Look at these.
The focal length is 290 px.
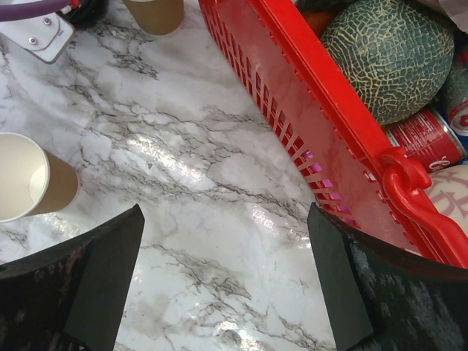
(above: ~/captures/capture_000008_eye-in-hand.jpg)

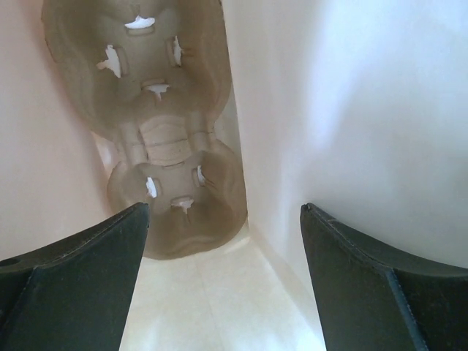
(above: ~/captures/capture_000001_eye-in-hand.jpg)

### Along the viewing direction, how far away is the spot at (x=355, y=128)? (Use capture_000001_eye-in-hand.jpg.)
105 mm

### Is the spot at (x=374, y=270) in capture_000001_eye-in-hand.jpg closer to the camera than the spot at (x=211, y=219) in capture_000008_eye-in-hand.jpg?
yes

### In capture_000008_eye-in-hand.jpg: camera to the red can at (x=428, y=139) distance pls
280 mm

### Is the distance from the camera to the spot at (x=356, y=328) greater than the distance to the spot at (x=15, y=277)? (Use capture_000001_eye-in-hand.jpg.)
yes

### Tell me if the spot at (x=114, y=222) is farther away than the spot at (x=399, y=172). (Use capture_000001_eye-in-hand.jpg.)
yes

